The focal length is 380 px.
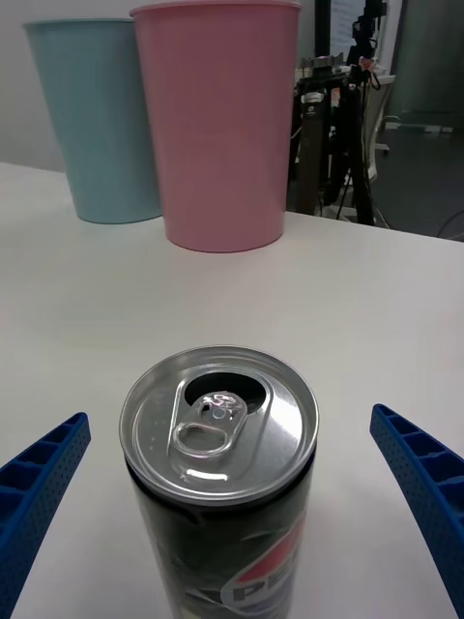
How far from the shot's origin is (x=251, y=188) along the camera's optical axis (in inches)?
15.14

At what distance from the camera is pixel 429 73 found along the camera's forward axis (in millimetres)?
5635

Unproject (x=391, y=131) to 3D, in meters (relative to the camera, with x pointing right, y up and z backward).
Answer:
(2.564, 2.841, -5.880)

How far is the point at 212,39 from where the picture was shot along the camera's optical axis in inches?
12.11

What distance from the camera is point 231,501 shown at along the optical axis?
8.0cm

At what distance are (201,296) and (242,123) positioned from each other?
6.45 inches

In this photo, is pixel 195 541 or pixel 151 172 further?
pixel 151 172

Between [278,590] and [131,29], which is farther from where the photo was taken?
[131,29]

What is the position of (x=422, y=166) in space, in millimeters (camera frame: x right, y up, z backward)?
(2074, 1552, -4002)

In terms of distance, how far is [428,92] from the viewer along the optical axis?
5717mm

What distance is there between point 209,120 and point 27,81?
123.1cm

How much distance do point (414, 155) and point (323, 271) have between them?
493.0 cm

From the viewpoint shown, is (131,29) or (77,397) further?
(131,29)

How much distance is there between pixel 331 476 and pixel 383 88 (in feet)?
7.888

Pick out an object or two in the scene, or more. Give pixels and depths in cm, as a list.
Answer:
- aluminum can (221, 483): 8.3 cm

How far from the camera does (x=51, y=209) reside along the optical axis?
570mm

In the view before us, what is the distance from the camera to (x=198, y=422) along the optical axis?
3.76 inches

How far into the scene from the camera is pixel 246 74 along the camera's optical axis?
0.326 m
